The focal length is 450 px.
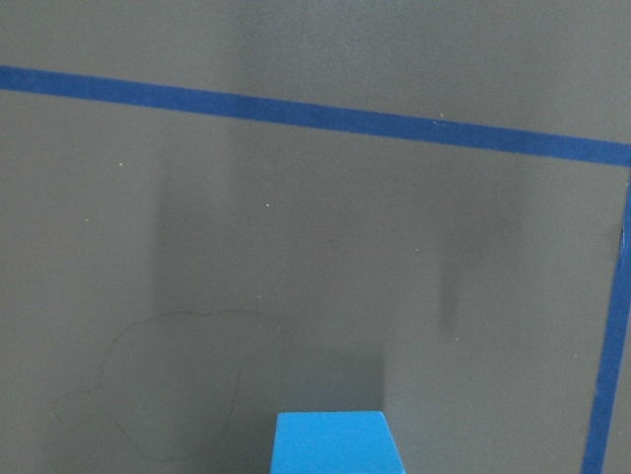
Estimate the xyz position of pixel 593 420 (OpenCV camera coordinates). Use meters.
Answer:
(0.131, 0.087, 0.214)

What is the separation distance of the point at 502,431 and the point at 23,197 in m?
0.24

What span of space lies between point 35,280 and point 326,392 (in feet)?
0.46

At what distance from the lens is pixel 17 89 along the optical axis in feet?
0.65

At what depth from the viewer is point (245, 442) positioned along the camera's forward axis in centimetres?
21.1

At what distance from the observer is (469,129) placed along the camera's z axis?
20.2cm

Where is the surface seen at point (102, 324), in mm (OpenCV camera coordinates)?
(-96, 40, 205)

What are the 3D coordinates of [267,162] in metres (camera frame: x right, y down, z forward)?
(-0.021, -0.032, 0.201)

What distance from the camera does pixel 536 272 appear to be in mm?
208

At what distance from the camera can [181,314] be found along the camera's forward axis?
0.21m

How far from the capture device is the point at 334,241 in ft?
0.67

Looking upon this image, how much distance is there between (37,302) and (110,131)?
0.274ft

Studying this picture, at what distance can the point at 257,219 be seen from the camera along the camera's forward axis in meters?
0.20

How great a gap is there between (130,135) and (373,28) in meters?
0.12

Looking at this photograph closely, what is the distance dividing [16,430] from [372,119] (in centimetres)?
21.5

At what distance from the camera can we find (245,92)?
0.20 metres

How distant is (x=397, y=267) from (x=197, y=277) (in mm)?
90

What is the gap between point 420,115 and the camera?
20.1 cm
